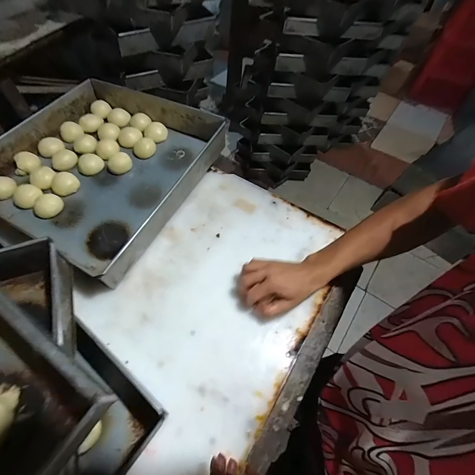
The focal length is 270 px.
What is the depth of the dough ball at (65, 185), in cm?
58.7
